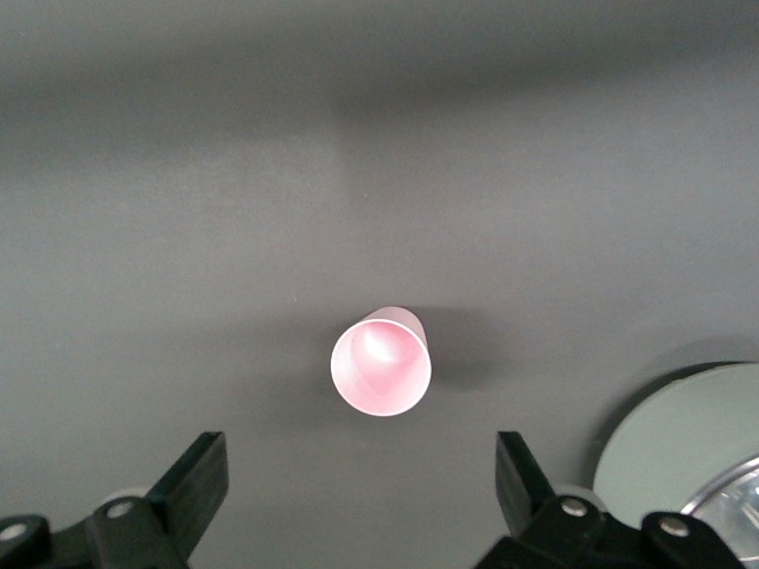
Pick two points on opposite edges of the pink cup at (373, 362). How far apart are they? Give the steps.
Actual size: about 7.8 cm
Edges: (331, 362), (431, 362)
Apparent size = 431 - 331 = 100 px
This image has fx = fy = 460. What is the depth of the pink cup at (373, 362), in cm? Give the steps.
Distance = focal length * actual size / apparent size = 460 * 7.8 / 100 = 35.9 cm
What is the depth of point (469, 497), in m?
0.436
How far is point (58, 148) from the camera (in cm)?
43.4
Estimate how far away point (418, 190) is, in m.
0.394
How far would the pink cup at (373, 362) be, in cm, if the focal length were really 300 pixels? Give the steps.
Distance = focal length * actual size / apparent size = 300 * 7.8 / 100 = 23.4 cm
